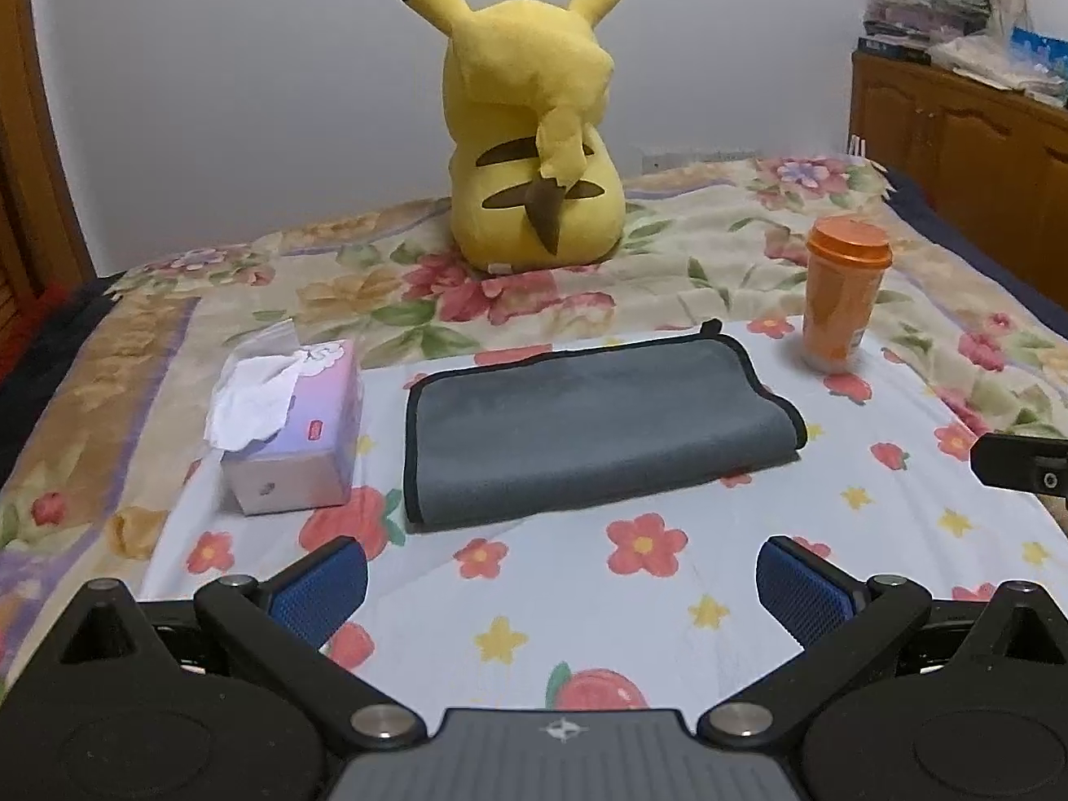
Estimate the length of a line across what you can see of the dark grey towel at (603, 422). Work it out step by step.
Actual size ≈ 30.7 cm
Opposite edges: (406, 460), (767, 391)
Size in pixels = √((767 - 406)² + (460 - 391)²) = 368 px
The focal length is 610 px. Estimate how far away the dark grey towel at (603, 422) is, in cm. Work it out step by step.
Depth = focal length × actual size / size in pixels = 610 × 30.7 / 368 = 50.9 cm
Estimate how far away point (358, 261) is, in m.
0.874
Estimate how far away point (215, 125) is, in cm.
142.2
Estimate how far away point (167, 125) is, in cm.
137.1
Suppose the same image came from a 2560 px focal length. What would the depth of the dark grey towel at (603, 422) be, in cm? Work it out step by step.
Depth = focal length × actual size / size in pixels = 2560 × 30.7 / 368 = 213.6 cm
